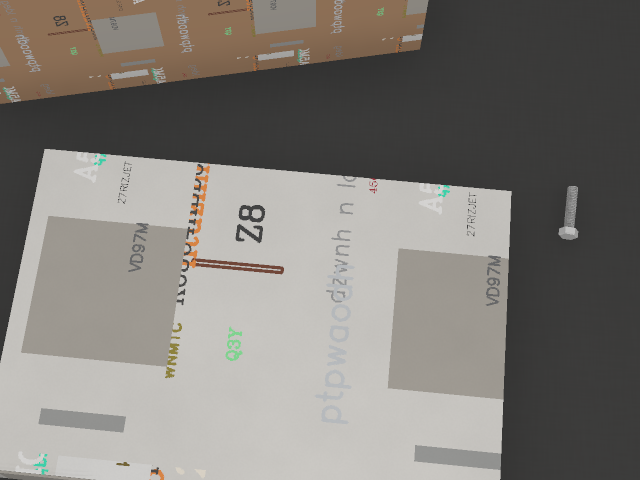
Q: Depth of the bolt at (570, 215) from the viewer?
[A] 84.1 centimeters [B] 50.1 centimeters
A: B
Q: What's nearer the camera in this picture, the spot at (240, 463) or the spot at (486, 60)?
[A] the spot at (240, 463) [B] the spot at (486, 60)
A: A
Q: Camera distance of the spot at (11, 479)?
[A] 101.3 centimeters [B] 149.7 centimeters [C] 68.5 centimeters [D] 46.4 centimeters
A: D
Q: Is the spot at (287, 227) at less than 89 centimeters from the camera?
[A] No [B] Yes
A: B
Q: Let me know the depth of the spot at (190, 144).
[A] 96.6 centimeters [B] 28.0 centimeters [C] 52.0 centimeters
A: C
